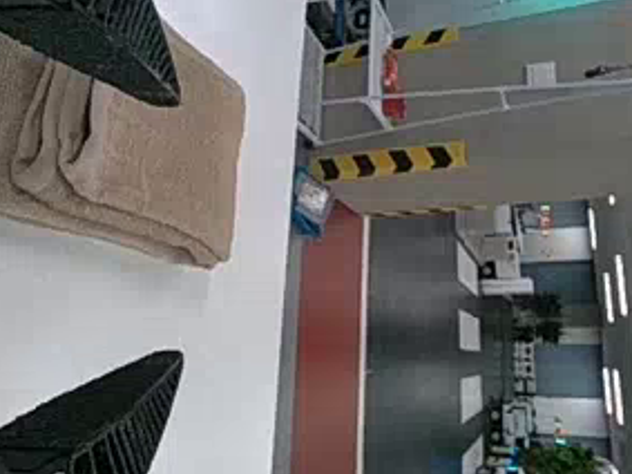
The camera's distance to point (510, 271) comes out to 871.9 centimetres.
The distance of point (592, 289) from point (41, 186) is about 1362.0 centimetres.
The direct distance between point (74, 92) and point (103, 463) works out to 25.1 centimetres.
Relative to the camera, point (74, 92) sits at a depth of 33.0 centimetres.
The picture puts point (592, 289) at a depth of 1173.4 centimetres.
